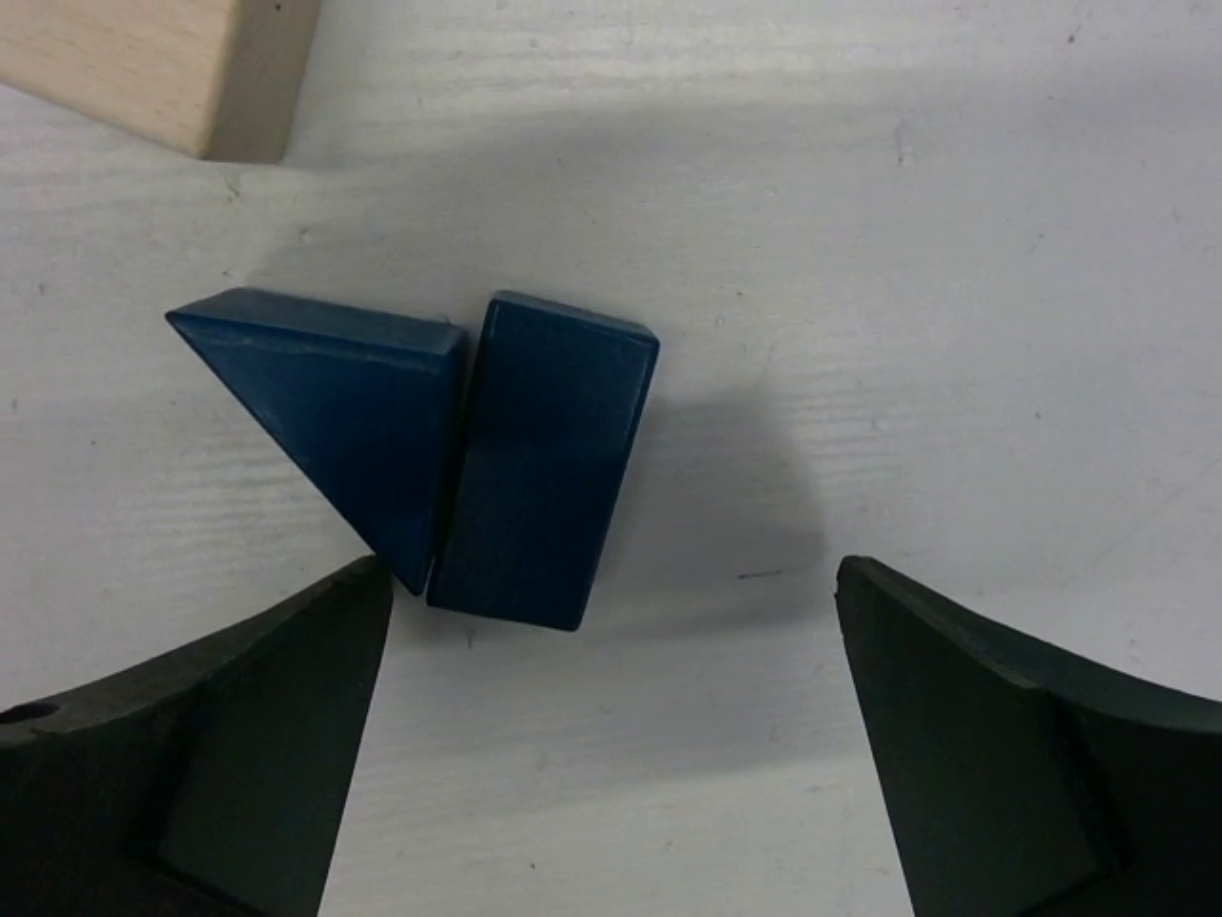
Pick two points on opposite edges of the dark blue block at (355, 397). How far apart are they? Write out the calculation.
Actual size ≈ 3.2 cm
Edge pixels: (291, 455), (439, 323)
Size in the image = √((439 - 291)² + (455 - 323)²) = 198 px
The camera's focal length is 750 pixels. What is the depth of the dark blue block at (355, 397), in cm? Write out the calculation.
Depth = focal length · actual size / size in the image = 750 · 3.2 / 198 = 12.1 cm
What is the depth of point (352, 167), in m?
0.12
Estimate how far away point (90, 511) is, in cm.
14.0
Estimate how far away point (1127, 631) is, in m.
0.17
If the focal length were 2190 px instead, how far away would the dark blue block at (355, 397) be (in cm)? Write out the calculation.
Depth = focal length · actual size / size in the image = 2190 · 3.2 / 198 = 35.4 cm
